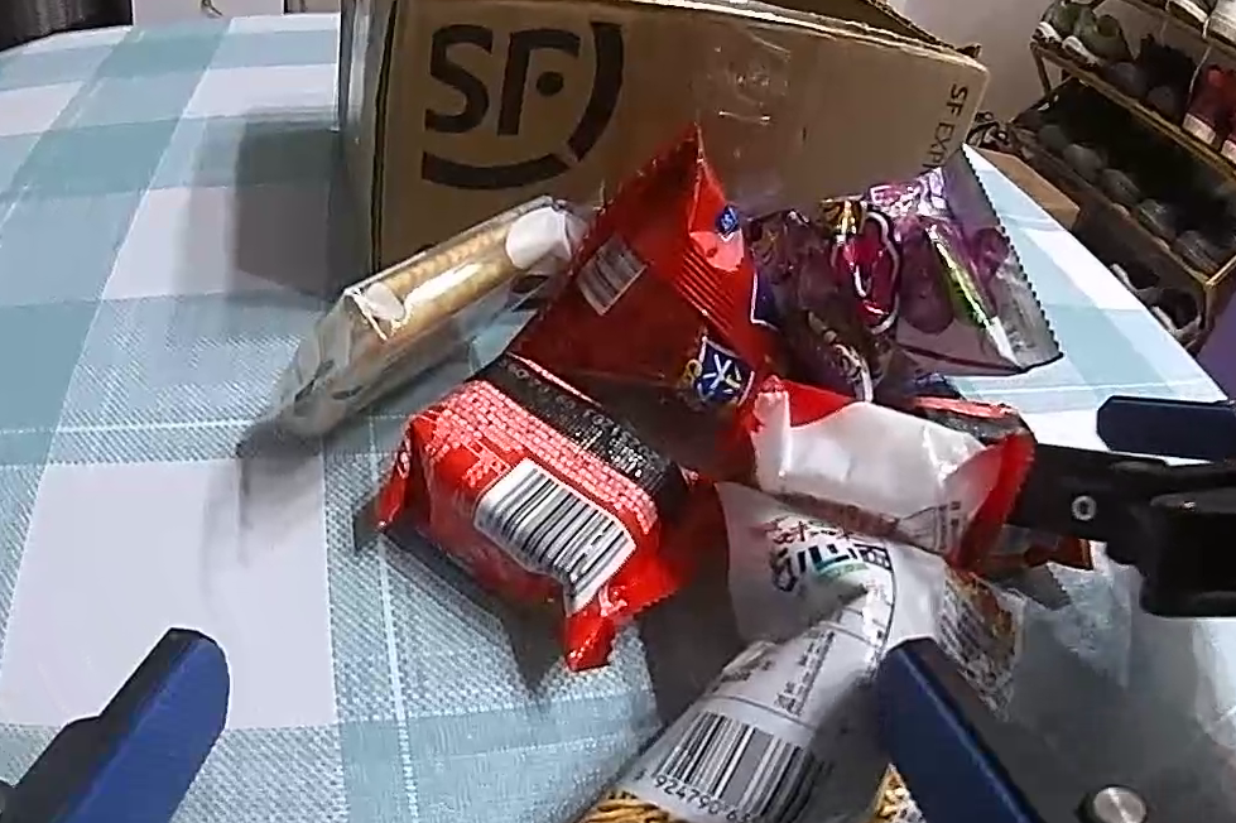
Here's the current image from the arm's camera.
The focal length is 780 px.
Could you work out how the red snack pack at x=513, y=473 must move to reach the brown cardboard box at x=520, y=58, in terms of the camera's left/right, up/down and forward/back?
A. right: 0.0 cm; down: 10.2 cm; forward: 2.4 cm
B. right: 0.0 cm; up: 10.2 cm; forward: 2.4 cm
B

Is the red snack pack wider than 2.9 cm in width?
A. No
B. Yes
B

